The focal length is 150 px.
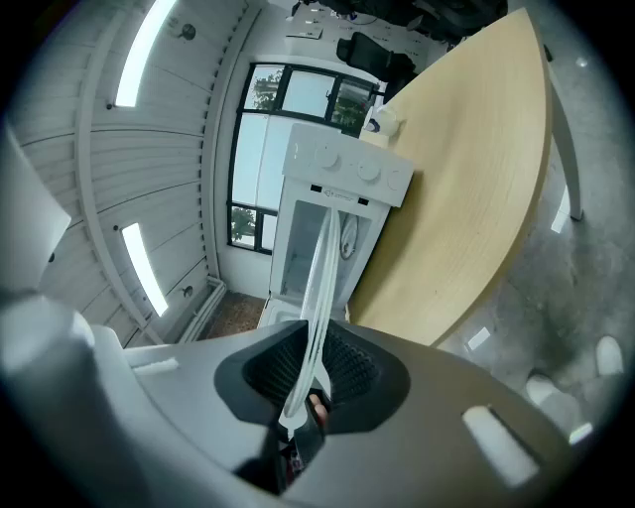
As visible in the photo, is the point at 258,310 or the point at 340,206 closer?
the point at 340,206

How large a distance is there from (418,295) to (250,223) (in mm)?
3498

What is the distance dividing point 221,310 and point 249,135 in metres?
3.934

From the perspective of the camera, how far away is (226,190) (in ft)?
9.457

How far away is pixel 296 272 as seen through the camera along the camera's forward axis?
0.576 m

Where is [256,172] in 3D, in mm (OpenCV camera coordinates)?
(-1279, -1648, 2755)

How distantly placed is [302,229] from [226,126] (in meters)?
3.325

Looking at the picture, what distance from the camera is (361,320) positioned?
1.178ft

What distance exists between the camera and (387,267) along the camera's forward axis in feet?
1.016

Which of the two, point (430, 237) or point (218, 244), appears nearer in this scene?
point (430, 237)

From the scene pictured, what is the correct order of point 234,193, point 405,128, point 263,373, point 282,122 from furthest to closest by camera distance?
point 234,193, point 282,122, point 405,128, point 263,373

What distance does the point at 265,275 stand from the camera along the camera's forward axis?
3568 millimetres

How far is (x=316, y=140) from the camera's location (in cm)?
22.1

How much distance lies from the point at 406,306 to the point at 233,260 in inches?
153.47

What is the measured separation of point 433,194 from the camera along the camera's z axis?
20.9 cm

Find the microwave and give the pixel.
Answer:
(332, 213)

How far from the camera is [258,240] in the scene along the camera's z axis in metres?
3.294

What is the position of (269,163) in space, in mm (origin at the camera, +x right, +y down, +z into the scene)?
(-983, -1777, 2670)
